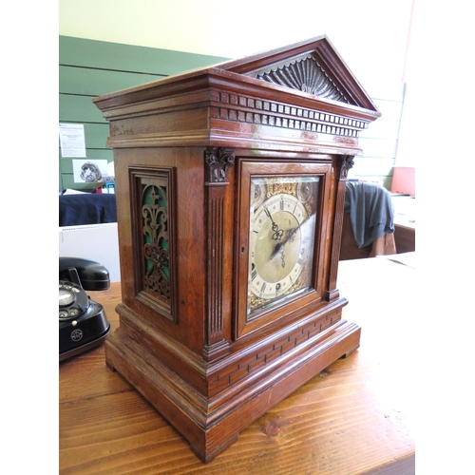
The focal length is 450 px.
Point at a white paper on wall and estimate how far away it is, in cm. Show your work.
Location: (72, 140)
Edges: (69, 123), (74, 156)
Apparent size = √((74 - 69)² + (156 - 123)²) = 33 px
True size ≈ 28.5 cm
Depth = focal length × true size / apparent size = 450 × 28.5 / 33 = 388.6 cm
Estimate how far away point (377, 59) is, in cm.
564.2
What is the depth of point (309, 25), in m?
4.728
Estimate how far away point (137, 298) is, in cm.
131.5
